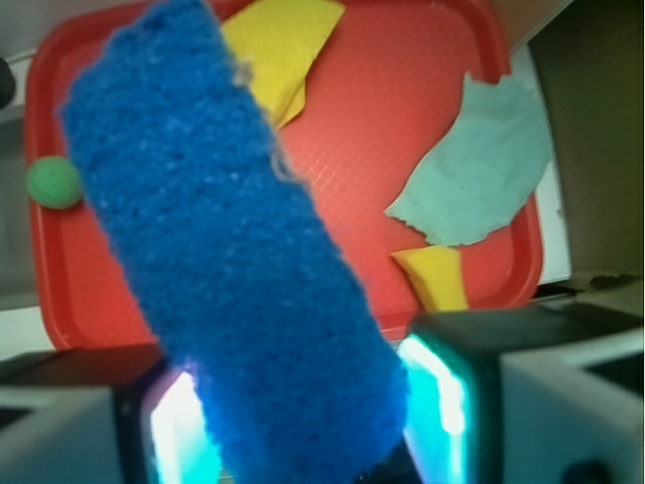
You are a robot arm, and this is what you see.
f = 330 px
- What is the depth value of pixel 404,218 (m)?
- 0.260m
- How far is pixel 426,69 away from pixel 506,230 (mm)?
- 148mm
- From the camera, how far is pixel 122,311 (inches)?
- 10.1in
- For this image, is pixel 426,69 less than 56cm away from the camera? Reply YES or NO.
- YES
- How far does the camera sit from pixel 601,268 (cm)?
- 24.9cm
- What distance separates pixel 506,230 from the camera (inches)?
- 10.5in
